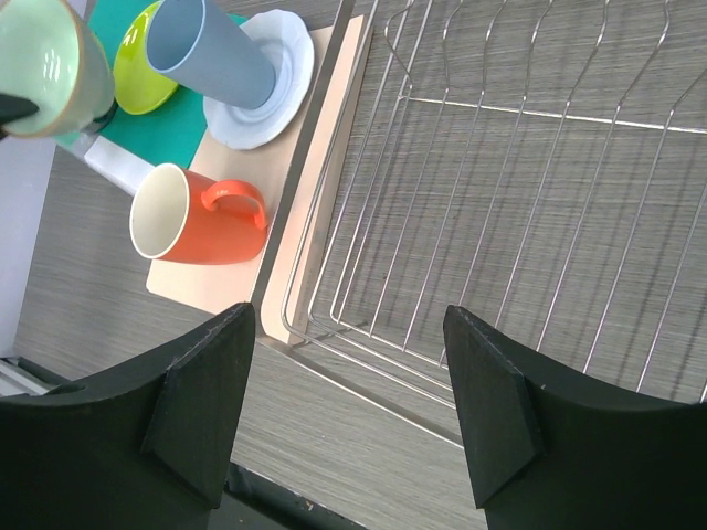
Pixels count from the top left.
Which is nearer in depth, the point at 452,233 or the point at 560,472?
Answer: The point at 560,472.
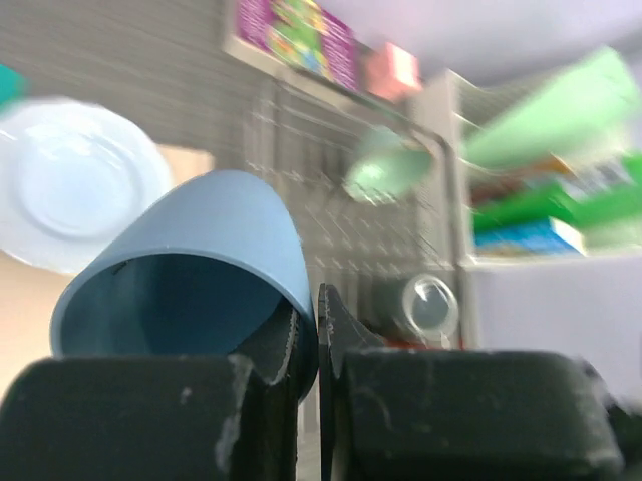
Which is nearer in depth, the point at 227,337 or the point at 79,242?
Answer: The point at 227,337.
